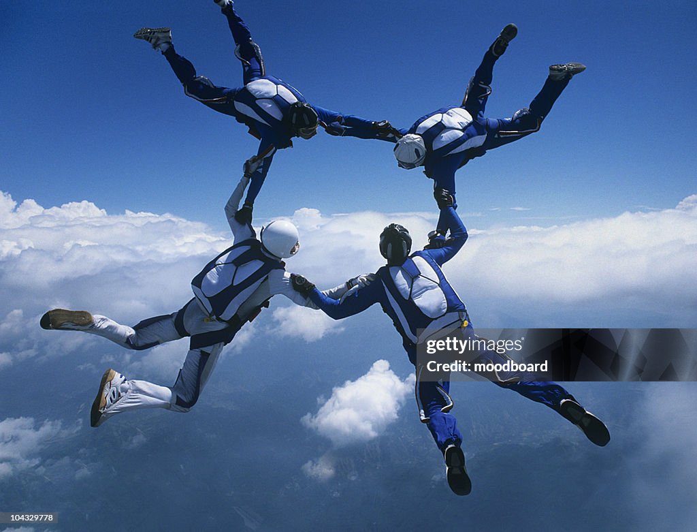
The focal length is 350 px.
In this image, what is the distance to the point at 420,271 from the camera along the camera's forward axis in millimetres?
5254

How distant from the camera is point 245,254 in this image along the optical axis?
5.58 meters

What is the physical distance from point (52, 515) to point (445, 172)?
42.4 ft

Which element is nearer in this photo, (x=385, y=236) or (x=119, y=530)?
(x=385, y=236)

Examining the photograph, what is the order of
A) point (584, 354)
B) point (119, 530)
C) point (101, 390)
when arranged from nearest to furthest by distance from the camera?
point (101, 390), point (584, 354), point (119, 530)

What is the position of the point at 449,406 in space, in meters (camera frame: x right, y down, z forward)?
(1.41, 1.96, 4.88)

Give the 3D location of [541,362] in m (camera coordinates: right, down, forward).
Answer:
(3.07, 1.54, 5.56)

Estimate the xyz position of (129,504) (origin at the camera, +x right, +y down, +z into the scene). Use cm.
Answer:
(-4845, 5274, 7731)

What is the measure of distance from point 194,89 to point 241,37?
52.9 inches

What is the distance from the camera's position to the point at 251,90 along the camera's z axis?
6.20m

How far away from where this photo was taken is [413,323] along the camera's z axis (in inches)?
200

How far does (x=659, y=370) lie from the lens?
21.1 ft

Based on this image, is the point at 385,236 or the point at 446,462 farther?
the point at 385,236

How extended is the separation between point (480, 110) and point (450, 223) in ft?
8.20

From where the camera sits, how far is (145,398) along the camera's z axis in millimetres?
5168

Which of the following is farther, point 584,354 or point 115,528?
point 115,528

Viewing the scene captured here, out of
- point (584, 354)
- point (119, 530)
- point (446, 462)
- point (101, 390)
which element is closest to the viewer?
point (446, 462)

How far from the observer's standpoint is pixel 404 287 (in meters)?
5.13

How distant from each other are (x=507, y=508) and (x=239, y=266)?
308 feet

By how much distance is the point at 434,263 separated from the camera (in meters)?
5.51

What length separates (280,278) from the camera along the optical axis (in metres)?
5.57

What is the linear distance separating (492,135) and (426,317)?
3985mm

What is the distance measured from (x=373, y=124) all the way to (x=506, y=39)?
8.80 feet
